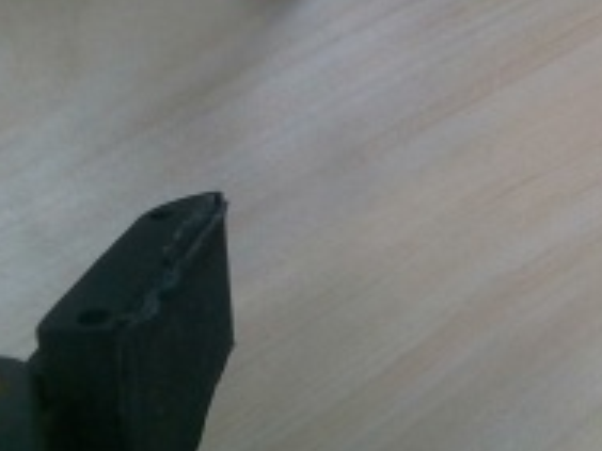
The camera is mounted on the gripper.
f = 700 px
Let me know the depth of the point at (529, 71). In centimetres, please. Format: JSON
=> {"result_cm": 18.5}
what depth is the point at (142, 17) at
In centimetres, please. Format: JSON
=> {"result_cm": 16.4}
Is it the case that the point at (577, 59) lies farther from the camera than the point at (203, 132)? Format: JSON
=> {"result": true}
